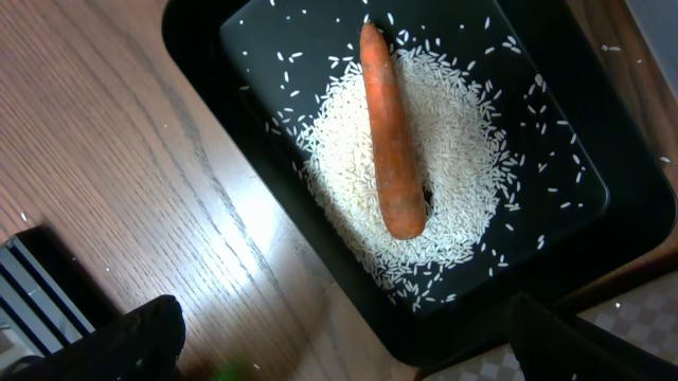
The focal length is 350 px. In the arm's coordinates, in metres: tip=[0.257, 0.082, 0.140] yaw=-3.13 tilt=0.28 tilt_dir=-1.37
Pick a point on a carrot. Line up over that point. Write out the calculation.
Carrot: at (398, 181)
Where the gripper would land: (351, 201)
Gap right in the picture ≈ 0.029 m
Gap up in the picture ≈ 0.019 m
Picture right, in the arm's axes = (cos(yaw), sin(yaw)) = (cos(-3.13), sin(-3.13)) = (-1.000, -0.012)
Picture up, in the arm's axes = (-sin(yaw), cos(yaw)) = (0.012, -1.000)
Move = gap right × picture right + gap up × picture up = 0.029 × (-1.000, -0.012) + 0.019 × (0.012, -1.000) = (-0.029, -0.019) m
New position = tip + move = (0.257, 0.082) + (-0.029, -0.019) = (0.228, 0.063) m
Length of the move = √((-0.029)² + (-0.019)²) = 0.035 m
Already lined up (within 0.02 m)? 0.035 ≥ 0.02, so no
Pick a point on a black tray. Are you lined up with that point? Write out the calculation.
Black tray: at (625, 195)
Where the gripper would land: (351, 201)
Gap right in the picture ≈ 0.173 m
Gap up in the picture ≈ 0.011 m
Picture right, in the arm's axes = (cos(yaw), sin(yaw)) = (cos(-3.13), sin(-3.13)) = (-1.000, -0.012)
Picture up, in the arm's axes = (-sin(yaw), cos(yaw)) = (0.012, -1.000)
Move = gap right × picture right + gap up × picture up = 0.173 × (-1.000, -0.012) + 0.011 × (0.012, -1.000) = (-0.173, -0.013) m
New position = tip + move = (0.257, 0.082) + (-0.173, -0.013) = (0.084, 0.069) m
Length of the move = √((-0.173)² + (-0.013)²) = 0.173 m
Lined up (within 0.02 m)? 0.173 ≥ 0.02, so no
